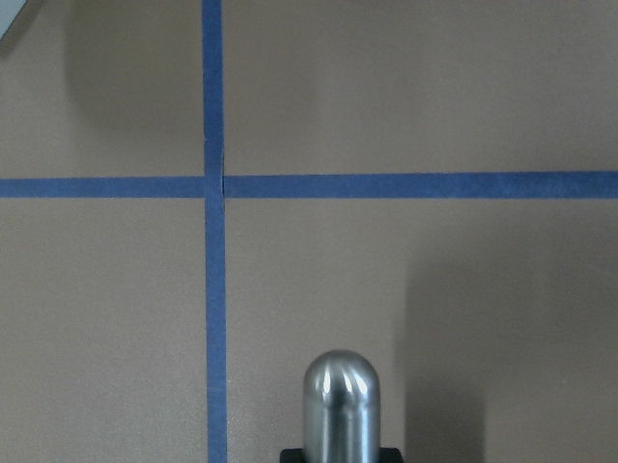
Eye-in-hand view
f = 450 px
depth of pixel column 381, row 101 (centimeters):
17.7
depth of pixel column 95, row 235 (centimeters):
22.0
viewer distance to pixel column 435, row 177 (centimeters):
17.3
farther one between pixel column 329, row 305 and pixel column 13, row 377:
pixel column 13, row 377
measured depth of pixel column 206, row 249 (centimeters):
20.3
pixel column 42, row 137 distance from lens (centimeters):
22.5
